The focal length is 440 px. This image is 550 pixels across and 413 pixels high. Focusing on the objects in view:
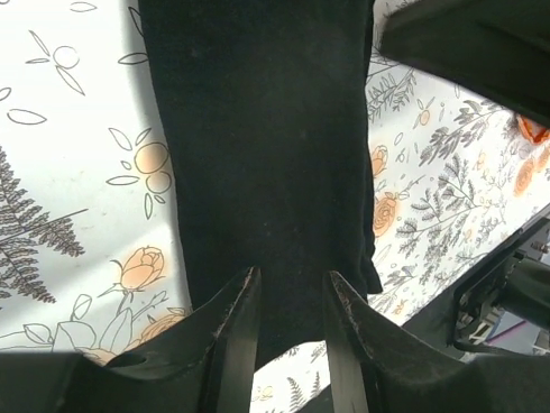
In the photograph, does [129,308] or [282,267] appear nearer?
[129,308]

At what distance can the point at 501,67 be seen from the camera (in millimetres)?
156

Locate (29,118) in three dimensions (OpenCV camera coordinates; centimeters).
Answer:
(-7.1, -2.5, 13.1)

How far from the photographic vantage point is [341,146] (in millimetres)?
198

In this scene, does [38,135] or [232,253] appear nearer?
[38,135]

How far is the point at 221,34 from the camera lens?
14.7 cm

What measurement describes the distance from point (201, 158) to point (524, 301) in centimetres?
39.9

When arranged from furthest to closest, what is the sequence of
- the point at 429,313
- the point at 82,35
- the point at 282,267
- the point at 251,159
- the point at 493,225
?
1. the point at 493,225
2. the point at 429,313
3. the point at 282,267
4. the point at 251,159
5. the point at 82,35

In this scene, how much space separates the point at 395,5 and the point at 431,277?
0.711ft

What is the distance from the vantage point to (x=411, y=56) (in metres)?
0.162

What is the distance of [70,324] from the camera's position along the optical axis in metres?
0.160

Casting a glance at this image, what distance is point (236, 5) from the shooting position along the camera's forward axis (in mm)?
147

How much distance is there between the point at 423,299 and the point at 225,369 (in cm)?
31.0

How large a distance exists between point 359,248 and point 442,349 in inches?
10.36

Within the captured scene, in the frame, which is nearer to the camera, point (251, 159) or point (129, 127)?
point (129, 127)

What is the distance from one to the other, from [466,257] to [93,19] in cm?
34.9

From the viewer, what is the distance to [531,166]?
0.409m

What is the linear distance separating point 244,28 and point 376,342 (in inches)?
4.48

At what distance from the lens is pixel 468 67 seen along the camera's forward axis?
0.522ft

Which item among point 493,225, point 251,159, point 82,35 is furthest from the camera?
point 493,225

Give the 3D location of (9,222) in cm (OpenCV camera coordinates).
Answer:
(-8.1, 0.5, 13.6)

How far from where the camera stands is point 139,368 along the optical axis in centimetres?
6.7

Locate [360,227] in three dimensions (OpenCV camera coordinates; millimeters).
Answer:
(43, 11, 221)
